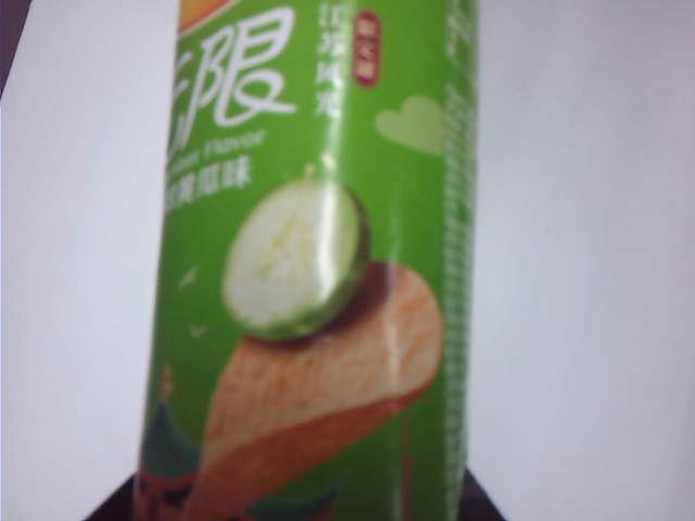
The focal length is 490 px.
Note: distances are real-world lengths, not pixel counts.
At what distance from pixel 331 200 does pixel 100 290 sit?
0.822 ft

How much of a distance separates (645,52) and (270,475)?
1.063ft

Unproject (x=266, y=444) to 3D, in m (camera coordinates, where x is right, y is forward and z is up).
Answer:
(-0.013, 0.069, -0.026)

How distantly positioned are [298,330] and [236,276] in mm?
12

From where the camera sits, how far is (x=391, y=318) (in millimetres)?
73

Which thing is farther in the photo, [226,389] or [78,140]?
[78,140]

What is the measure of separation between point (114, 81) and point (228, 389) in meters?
0.282

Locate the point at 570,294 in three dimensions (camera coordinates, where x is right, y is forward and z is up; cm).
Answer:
(11.9, 27.5, -1.8)

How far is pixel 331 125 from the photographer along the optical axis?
0.242ft

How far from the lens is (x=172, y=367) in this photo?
0.245 feet

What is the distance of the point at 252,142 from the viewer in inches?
2.94

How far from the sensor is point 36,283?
0.279m

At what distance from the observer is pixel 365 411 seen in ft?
0.234

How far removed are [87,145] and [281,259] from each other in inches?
10.57

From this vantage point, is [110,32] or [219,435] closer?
[219,435]

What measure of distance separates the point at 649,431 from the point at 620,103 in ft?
0.605

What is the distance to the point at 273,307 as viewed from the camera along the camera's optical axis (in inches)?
2.81

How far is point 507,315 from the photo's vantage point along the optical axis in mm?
274

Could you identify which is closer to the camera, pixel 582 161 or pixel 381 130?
pixel 381 130

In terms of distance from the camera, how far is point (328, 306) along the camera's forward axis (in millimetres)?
72

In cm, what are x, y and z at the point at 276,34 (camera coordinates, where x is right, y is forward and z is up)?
(-1.2, 7.6, 3.5)
